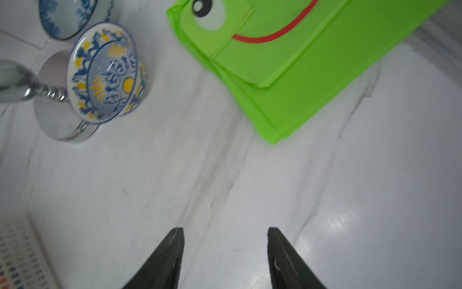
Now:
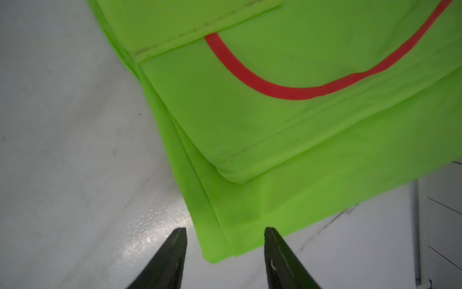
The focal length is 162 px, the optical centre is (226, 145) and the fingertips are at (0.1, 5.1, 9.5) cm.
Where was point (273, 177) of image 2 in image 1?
[287, 78]
